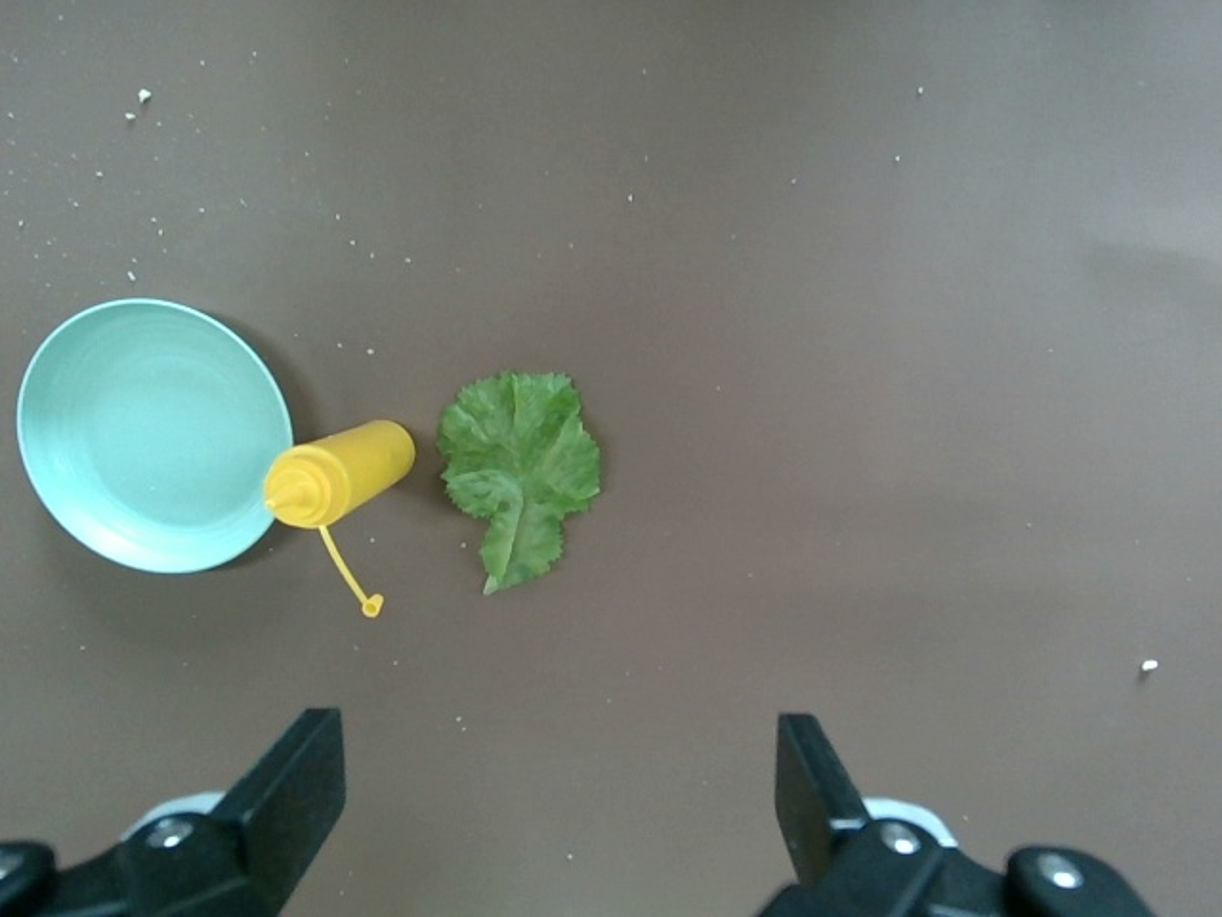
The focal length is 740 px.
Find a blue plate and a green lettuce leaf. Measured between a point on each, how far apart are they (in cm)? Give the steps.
Blue plate: pixel (155, 425), depth ≈ 54.3 cm
Green lettuce leaf: pixel (524, 463), depth ≈ 53.8 cm
Difference across the image ≈ 27.6 cm
Depth difference = 54.3 - 53.8 = 0.5 cm
Straight-line distance = sqrt(difference across the image^2 + depth difference^2) = sqrt(27.6^2 + 0.5^2) = 27.6 cm
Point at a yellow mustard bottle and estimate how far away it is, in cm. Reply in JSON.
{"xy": [316, 482], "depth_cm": 39.9}
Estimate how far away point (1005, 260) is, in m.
0.52
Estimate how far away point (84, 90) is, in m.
0.51
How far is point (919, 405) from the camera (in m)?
0.54
